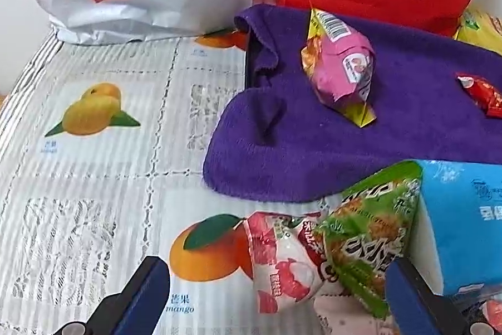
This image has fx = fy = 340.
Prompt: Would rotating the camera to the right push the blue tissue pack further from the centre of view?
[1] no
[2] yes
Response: [1] no

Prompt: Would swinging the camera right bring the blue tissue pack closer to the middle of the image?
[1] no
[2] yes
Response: [2] yes

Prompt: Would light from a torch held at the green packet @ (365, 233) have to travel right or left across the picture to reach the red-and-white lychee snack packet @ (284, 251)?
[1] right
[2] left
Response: [2] left

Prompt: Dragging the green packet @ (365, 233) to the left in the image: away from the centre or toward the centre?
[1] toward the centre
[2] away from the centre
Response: [1] toward the centre

